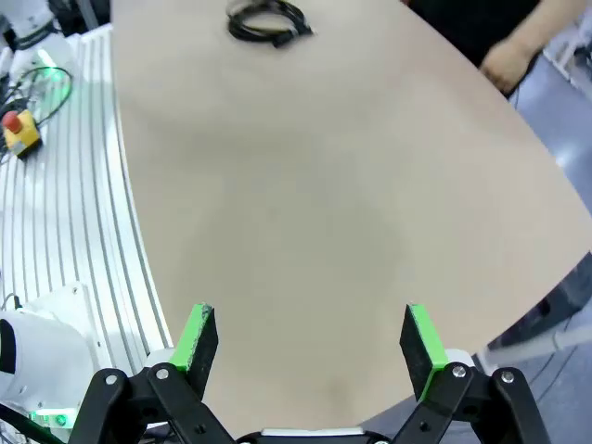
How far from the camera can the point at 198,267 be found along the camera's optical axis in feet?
1.074

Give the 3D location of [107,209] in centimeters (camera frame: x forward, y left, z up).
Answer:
(51.4, 32.5, 2.4)

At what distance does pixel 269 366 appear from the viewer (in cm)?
28.7

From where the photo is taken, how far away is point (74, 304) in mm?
424

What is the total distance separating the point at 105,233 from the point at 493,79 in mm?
770

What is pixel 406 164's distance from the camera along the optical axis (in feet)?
1.302

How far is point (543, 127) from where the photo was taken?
1.755 m

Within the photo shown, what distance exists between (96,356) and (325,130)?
0.451 m

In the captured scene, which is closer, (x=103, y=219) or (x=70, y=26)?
(x=103, y=219)

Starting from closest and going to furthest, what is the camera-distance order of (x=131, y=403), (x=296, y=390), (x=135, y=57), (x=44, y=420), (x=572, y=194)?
(x=131, y=403) < (x=296, y=390) < (x=44, y=420) < (x=572, y=194) < (x=135, y=57)

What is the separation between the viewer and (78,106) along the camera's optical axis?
63.1 cm

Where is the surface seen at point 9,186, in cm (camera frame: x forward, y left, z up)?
(53.0, 61.9, 8.1)

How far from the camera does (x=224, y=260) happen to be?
33.3 centimetres

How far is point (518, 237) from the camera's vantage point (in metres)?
0.360

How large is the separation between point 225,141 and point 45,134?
0.528 meters

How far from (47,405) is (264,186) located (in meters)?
0.399

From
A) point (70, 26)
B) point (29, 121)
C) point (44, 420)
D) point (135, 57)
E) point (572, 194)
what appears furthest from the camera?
point (70, 26)

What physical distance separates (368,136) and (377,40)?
0.791ft

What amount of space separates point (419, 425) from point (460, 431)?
131.2cm

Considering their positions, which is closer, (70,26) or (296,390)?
(296,390)

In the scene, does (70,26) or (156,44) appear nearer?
(156,44)

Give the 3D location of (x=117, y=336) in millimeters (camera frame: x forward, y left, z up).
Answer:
(421, 261, -166)

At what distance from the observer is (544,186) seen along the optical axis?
0.400m
